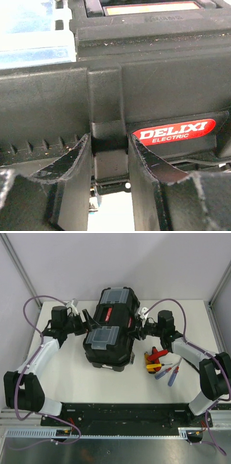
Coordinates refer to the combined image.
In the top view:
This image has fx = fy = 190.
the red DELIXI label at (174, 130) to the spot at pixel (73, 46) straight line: 11.1 centimetres
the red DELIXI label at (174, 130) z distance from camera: 17.0 centimetres
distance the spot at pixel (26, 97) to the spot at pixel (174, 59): 10.6 centimetres
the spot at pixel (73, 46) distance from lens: 13.8 centimetres
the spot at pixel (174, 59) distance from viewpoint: 13.2 centimetres
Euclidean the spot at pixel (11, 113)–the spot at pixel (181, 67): 12.5 centimetres
